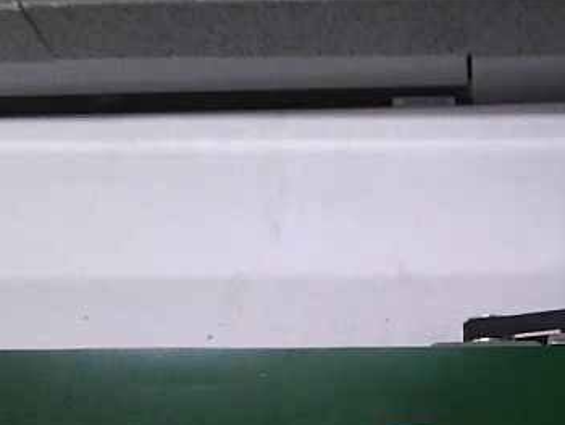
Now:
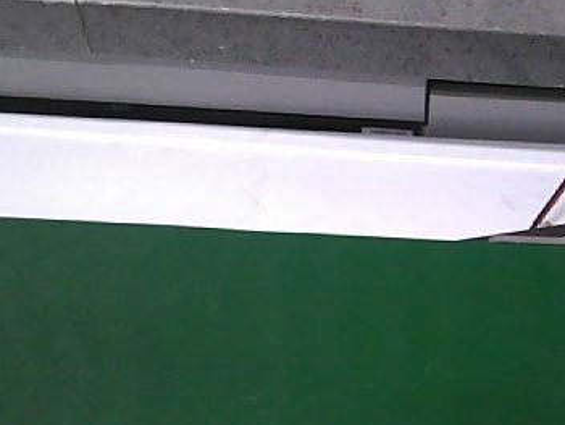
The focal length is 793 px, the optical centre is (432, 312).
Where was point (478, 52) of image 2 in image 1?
[529, 21]
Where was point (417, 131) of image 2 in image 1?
[461, 97]
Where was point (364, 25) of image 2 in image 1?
[377, 3]
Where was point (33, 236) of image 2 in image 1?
[11, 371]
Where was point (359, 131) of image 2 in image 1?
[389, 104]
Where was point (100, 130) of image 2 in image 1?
[89, 133]
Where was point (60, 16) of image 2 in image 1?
[7, 25]
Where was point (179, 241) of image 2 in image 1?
[176, 366]
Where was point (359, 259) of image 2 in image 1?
[388, 378]
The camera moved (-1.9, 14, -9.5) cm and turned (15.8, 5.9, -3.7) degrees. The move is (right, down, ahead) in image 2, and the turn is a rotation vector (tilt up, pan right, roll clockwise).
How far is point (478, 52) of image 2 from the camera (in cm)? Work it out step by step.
Match in image 1: (529, 21)
Lens distortion: small
Without the rotation = (529, 21) rotated by (-15.8, -5.9, 3.7) degrees = (454, 257)
Shift in y = 257 - 52 = 205 px
Pixels from centre = 257 - 312 = -55 px
Depth = (focal length * move down - pixels from centre * move ahead) / shift = (793 * 14 - (-55) * (-9.5)) / 205 = (11102 - 522.5) / 205 = 10579.5 / 205 = 51.6 cm
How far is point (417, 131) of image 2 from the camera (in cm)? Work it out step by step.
Match in image 1: (461, 97)
Lens distortion: small
Without the rotation = (461, 97) rotated by (-15.8, -5.9, 3.7) degrees = (386, 320)
Shift in y = 320 - 131 = 189 px
Pixels from centre = 320 - 312 = 8 px
Depth = (focal length * move down - pixels from centre * move ahead) / shift = (793 * 14 - 8 * (-9.5)) / 189 = (11102 - (-76)) / 189 = 11178 / 189 = 59.1 cm
